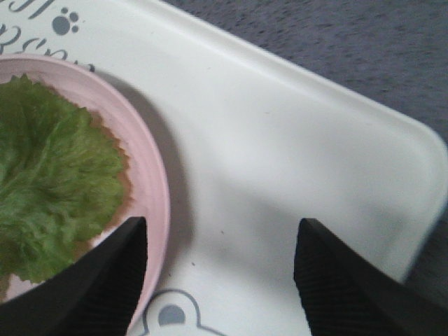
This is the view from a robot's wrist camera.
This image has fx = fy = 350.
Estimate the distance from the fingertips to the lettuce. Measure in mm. 141 mm
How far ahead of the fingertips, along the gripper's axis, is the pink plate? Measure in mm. 130 mm
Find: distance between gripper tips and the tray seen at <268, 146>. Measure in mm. 116 mm
